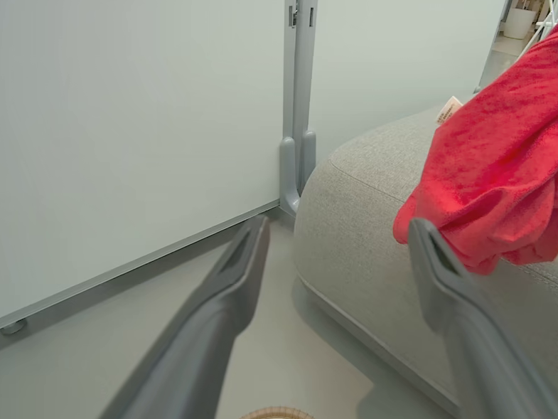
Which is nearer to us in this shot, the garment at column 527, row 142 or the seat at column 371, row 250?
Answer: the garment
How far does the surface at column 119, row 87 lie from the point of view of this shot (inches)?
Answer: 21.4 in
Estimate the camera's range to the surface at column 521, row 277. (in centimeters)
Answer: 32.7 cm
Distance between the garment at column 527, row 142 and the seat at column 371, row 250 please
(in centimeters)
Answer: 28.5 cm
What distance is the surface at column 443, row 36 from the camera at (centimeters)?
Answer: 100.0 cm
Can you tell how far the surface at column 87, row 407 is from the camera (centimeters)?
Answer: 53.9 cm
